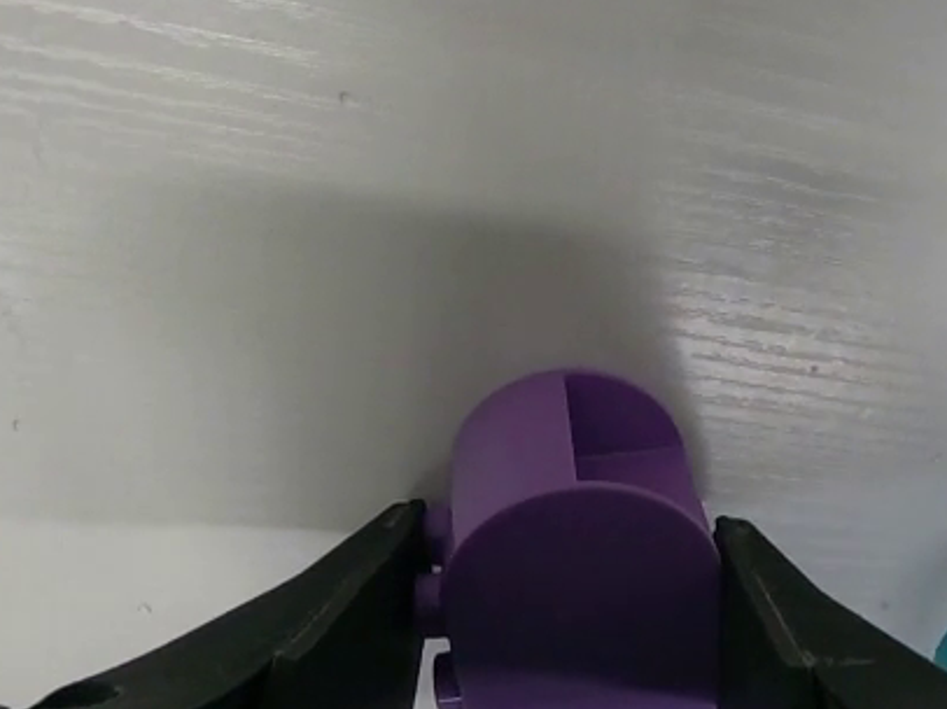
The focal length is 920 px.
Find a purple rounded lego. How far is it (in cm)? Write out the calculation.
Position in the image: (579, 602)
Edge pixels: (421, 584), (719, 588)
Apparent size = √((719 − 421)² + (588 − 584)²) = 298 px
Physical size ≈ 3.6 cm
Depth = focal length × physical size / apparent size = 920 × 3.6 / 298 = 11.1 cm
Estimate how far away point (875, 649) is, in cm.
8.8
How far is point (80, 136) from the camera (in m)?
0.112
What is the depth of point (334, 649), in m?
0.089
